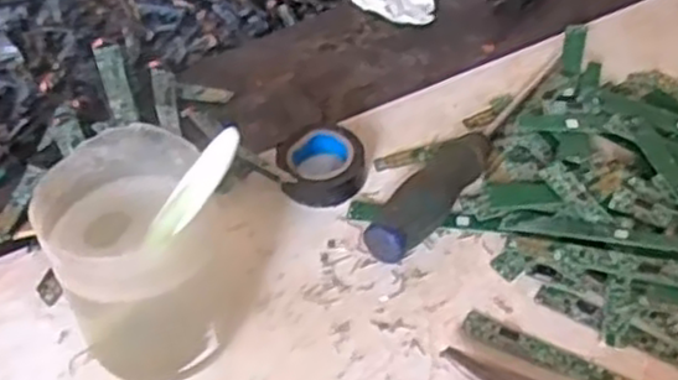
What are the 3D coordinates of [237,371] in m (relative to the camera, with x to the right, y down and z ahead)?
(-0.049, 0.088, 0.427)

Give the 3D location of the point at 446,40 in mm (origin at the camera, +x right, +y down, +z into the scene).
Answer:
(78, -108, 621)

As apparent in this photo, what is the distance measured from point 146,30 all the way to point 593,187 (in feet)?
3.021

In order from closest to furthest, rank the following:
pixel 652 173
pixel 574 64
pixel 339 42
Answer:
pixel 652 173, pixel 574 64, pixel 339 42

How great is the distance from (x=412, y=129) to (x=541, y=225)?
0.112m

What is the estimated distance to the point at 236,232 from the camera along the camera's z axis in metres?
0.487

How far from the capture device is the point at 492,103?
552 mm

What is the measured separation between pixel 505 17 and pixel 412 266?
245 mm

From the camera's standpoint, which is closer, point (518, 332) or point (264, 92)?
point (518, 332)

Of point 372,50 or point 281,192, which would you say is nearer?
point 281,192

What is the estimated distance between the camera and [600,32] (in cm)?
59.5

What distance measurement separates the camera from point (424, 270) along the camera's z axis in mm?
471

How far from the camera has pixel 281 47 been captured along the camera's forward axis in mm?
627

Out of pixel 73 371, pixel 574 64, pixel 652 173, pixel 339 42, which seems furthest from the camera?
pixel 339 42

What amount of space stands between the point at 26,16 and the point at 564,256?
1.079 metres

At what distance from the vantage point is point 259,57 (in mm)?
620

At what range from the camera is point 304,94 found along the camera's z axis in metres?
0.587

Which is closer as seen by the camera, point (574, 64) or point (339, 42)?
point (574, 64)

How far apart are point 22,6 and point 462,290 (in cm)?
107.6

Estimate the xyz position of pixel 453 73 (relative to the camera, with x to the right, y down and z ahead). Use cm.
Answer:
(7.9, -8.0, 59.4)

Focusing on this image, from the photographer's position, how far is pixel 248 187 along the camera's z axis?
1.680ft

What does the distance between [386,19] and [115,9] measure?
77.8 centimetres

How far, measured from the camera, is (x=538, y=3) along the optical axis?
648 millimetres
